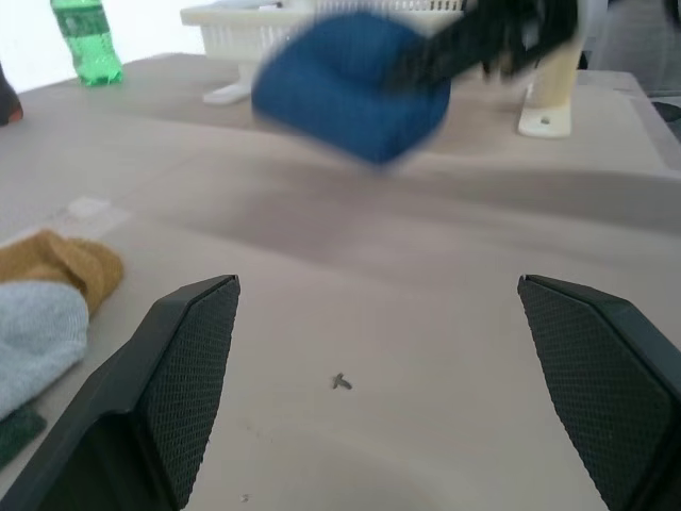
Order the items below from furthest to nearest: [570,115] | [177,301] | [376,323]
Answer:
[570,115]
[376,323]
[177,301]

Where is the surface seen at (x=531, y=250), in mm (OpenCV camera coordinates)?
(102, -3, 225)

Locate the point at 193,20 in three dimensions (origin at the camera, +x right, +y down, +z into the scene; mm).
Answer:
(-139, -222, 391)

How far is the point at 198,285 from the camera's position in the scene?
0.09 m

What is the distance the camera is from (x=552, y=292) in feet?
0.29

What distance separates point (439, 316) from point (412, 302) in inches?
0.58

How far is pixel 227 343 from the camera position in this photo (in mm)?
93

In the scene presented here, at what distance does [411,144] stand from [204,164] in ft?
0.62

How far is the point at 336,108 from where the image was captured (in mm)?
218

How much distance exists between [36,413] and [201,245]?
118 mm

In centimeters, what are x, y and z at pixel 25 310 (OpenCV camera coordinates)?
(-13.0, 2.2, 17.1)

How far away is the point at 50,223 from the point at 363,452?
26.0 centimetres

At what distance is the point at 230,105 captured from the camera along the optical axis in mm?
478

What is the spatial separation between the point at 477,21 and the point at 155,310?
0.21m

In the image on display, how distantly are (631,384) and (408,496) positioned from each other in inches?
3.28

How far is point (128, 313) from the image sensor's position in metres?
0.20

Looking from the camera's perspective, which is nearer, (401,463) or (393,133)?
(401,463)

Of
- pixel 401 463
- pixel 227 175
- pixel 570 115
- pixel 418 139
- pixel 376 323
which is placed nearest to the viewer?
pixel 401 463

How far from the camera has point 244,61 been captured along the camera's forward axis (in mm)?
405

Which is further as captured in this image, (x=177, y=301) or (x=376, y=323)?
(x=376, y=323)

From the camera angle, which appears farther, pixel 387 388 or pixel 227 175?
pixel 227 175

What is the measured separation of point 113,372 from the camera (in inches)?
2.44

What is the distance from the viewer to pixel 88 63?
0.57 meters
